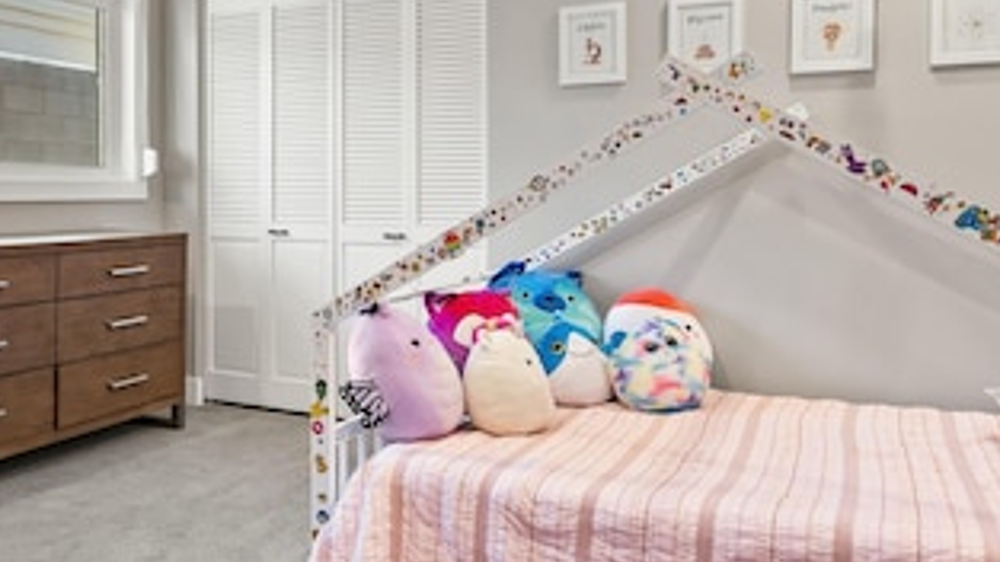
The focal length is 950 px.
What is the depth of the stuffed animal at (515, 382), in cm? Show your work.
Edge pixels: (510, 327), (510, 436)
Real span ≈ 31.4 cm
Span in the image = 436 - 327 = 109 px
Distance = focal length × real span / span in the image = 950 × 31.4 / 109 = 273.7 cm
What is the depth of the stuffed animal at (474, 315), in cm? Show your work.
Edge pixels: (440, 342), (509, 295)
Real span ≈ 26.7 cm
Span in the image = √((509 - 440)² + (342 - 295)²) = 83 px
Distance = focal length × real span / span in the image = 950 × 26.7 / 83 = 305.6 cm
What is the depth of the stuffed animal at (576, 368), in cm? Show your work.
Edge pixels: (575, 329), (575, 408)
Real span ≈ 25.9 cm
Span in the image = 408 - 329 = 79 px
Distance = focal length × real span / span in the image = 950 × 25.9 / 79 = 311.5 cm
